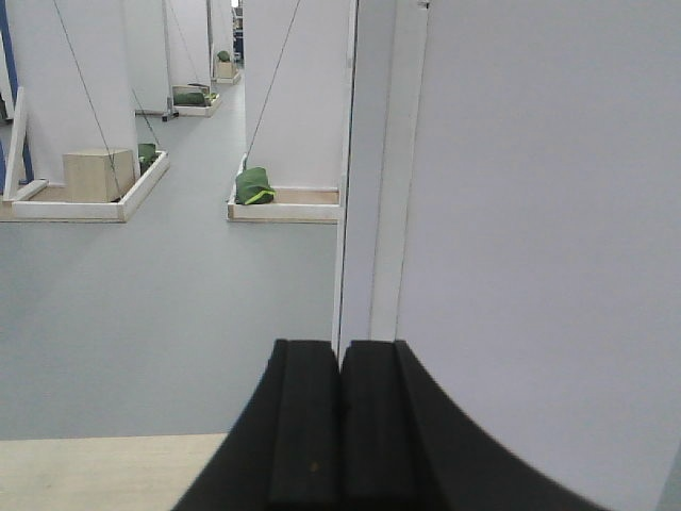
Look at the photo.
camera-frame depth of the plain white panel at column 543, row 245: 0.57 m
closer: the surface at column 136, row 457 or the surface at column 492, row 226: the surface at column 492, row 226
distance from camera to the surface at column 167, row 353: 1.88 m
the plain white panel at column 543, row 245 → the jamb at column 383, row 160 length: 0.20 m
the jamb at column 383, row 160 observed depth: 0.51 m
